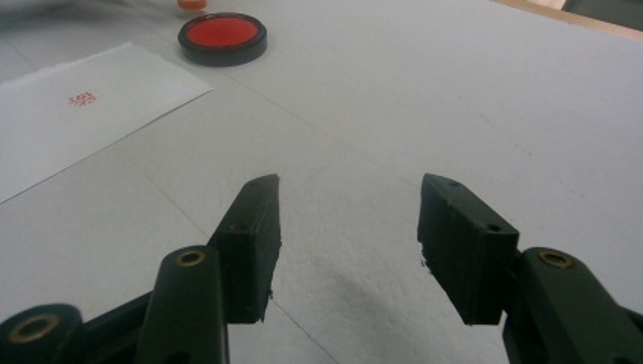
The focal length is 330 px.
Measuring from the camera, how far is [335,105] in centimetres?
22.0

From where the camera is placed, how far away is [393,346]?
0.12 meters

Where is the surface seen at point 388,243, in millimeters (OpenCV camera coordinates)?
(31, 28, 150)

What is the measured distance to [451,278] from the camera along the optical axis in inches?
3.22

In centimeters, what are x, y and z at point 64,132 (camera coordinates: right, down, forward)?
(-15.1, -2.9, 19.3)

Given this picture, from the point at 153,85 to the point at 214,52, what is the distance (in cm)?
4.9

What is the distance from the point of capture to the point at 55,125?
0.646 feet

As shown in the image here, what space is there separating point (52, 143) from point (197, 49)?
0.11 m

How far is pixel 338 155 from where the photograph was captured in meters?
0.19

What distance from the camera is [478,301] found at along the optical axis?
0.237ft

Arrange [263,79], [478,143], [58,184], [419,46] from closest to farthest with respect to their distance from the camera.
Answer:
[58,184] < [478,143] < [263,79] < [419,46]

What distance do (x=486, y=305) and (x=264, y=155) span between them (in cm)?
13.9

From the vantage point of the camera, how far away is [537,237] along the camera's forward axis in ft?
0.51

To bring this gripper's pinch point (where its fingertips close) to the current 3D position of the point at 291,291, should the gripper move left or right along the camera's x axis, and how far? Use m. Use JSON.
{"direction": "left", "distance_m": 0.021}

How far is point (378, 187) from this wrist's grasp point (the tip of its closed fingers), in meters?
0.06

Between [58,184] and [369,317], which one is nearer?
[369,317]

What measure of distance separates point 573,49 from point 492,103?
0.13 metres

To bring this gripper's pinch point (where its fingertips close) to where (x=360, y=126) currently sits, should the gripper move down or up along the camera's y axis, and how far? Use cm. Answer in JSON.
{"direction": "up", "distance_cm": 4.1}

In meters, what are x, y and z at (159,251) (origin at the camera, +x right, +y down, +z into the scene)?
(-0.071, 0.031, 0.144)

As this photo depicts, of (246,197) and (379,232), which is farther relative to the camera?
(379,232)

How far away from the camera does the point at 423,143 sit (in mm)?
198

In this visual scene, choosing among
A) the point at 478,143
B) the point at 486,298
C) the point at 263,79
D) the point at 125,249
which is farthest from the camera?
the point at 263,79

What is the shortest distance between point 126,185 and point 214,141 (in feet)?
0.17

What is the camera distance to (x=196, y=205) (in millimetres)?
161

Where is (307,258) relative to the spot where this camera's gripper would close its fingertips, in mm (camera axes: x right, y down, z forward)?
(-15, 27, 32)

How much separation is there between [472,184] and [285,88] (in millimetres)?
136

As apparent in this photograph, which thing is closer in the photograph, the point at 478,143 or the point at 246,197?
the point at 246,197
